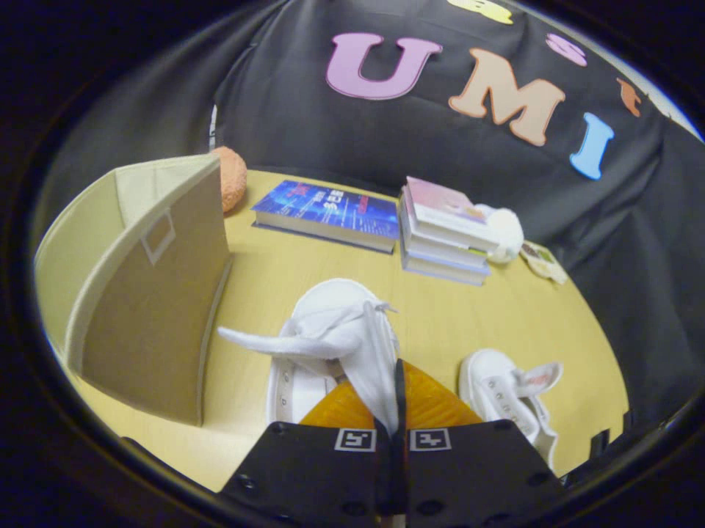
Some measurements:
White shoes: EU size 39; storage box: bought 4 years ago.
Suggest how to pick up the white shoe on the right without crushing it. Grip it gently by the heel or side and lift it slowly.
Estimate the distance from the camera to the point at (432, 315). about 318 mm
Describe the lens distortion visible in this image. Strong fisheye curvature with dark edges
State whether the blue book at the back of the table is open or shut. The blue book is shut.
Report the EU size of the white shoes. The white shoes are EU size 39.
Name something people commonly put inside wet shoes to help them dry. Crumpled newspaper
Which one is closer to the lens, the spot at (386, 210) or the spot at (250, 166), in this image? the spot at (386, 210)
